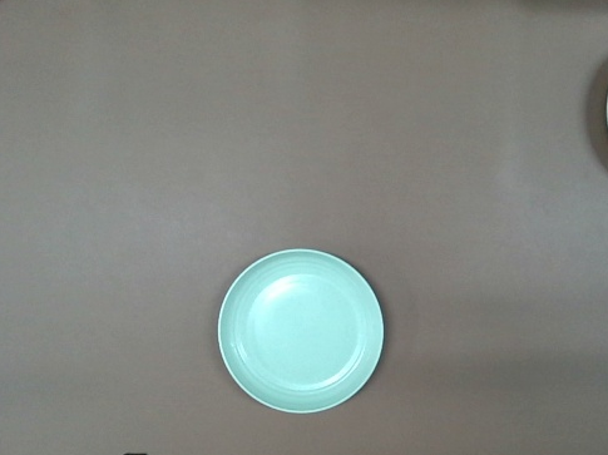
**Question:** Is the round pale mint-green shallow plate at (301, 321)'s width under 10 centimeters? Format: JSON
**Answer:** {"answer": false}

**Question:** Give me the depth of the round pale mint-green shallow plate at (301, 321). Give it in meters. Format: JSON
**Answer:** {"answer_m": 0.604}

